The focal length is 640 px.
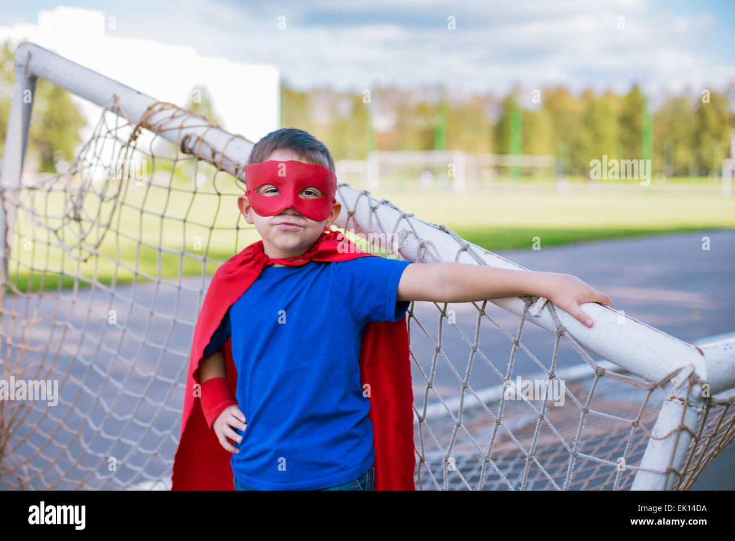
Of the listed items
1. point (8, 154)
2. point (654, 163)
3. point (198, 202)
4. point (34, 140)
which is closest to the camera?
point (8, 154)

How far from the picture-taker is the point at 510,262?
1.61 meters

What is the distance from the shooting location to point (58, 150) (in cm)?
4206

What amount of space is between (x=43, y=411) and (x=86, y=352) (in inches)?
90.2

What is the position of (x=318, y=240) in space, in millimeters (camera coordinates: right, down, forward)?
(-138, -85, 1809)

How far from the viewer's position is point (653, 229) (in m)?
17.2

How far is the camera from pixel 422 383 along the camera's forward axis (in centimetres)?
451

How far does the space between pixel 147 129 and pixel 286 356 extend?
146 centimetres

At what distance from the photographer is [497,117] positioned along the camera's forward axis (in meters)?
57.2

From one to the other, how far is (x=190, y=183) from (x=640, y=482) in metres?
32.6

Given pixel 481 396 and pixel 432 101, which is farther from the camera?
pixel 432 101

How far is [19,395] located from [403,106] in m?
55.8

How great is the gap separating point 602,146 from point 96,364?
180 ft

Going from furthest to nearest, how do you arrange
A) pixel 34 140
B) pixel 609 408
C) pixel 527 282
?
pixel 34 140, pixel 609 408, pixel 527 282

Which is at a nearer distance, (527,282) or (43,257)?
(527,282)

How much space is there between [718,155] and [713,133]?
6.84 feet

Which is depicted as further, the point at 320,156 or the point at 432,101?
the point at 432,101

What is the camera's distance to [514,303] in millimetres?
1542

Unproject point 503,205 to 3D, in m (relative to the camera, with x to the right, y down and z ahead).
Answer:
(5.92, -2.82, 27.95)

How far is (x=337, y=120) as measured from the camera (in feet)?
177

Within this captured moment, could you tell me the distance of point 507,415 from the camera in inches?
157

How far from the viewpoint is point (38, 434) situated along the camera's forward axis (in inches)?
146
